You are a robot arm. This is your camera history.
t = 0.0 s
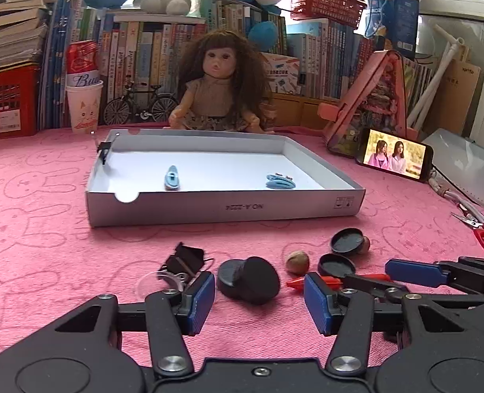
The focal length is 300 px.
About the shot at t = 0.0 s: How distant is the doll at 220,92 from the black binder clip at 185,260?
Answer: Approx. 45.2 cm
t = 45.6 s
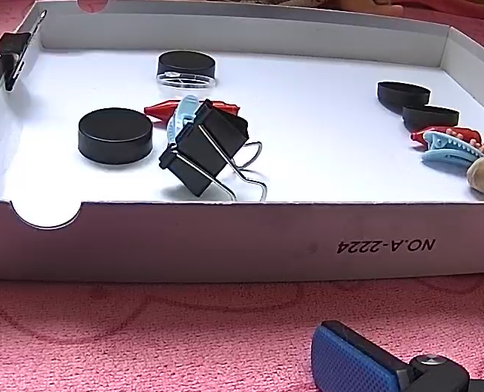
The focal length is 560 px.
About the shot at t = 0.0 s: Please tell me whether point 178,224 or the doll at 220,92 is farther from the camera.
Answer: The doll at 220,92
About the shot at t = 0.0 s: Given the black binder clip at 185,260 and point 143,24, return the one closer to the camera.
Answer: The black binder clip at 185,260
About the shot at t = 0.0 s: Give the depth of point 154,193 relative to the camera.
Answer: Approx. 24.8 cm
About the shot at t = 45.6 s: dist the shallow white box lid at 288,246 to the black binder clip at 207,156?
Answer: Approx. 5.4 cm
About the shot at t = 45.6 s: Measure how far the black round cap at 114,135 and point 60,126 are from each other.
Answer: Approx. 4.0 cm
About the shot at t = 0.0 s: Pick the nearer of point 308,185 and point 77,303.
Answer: Point 77,303
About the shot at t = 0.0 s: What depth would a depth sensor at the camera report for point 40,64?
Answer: Approx. 45.9 cm
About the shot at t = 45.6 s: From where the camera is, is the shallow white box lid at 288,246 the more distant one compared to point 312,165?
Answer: No
